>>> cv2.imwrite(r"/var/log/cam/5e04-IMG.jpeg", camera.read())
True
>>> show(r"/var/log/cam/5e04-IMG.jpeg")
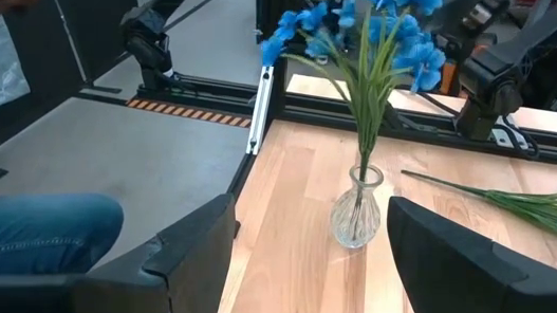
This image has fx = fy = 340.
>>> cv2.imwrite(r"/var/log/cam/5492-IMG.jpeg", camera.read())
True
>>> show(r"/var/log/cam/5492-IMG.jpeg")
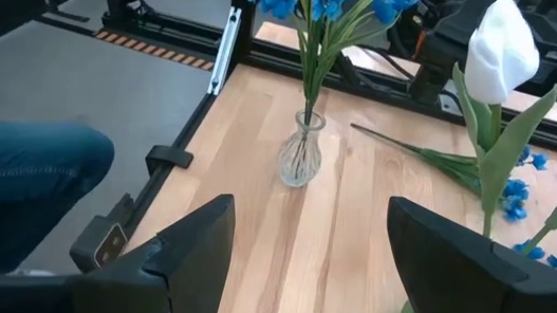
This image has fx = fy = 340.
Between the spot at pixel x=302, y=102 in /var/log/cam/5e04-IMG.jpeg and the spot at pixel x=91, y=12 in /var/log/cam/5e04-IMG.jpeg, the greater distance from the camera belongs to the spot at pixel x=91, y=12 in /var/log/cam/5e04-IMG.jpeg.
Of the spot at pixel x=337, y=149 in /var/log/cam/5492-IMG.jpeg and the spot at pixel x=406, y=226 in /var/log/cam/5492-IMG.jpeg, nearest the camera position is the spot at pixel x=406, y=226 in /var/log/cam/5492-IMG.jpeg.
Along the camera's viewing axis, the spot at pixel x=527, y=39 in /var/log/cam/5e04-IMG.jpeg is 50.4 centimeters out.
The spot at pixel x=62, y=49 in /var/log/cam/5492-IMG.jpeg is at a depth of 192.3 centimeters.
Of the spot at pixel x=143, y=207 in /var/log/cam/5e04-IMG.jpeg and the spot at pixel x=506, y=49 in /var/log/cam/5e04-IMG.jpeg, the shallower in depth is the spot at pixel x=506, y=49 in /var/log/cam/5e04-IMG.jpeg.
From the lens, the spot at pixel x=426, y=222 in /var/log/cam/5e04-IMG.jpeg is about 8.4 centimeters away.
